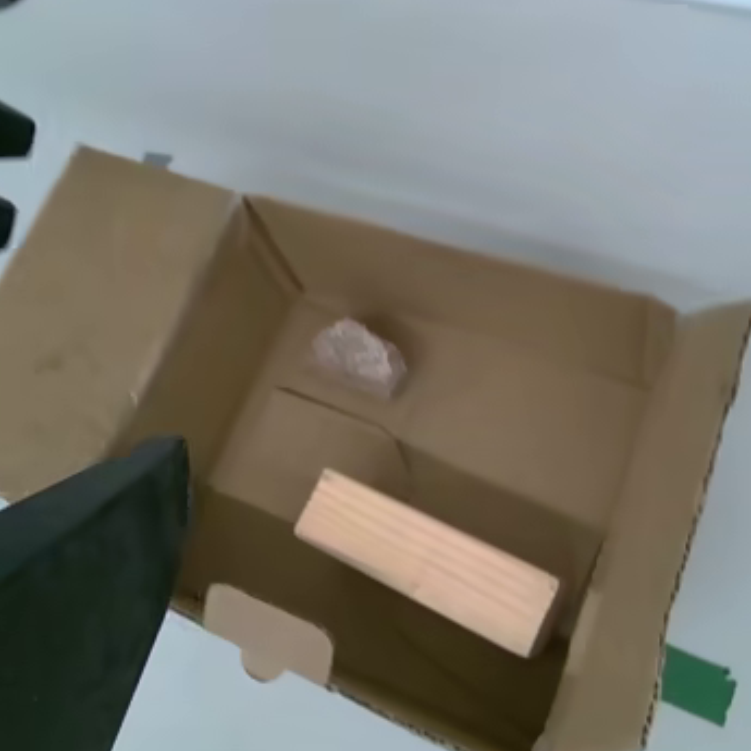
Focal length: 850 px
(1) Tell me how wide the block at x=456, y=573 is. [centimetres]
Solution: 3.4 centimetres.
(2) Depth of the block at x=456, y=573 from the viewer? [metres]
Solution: 0.378 metres.
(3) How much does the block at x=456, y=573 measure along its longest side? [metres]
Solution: 0.123 metres.
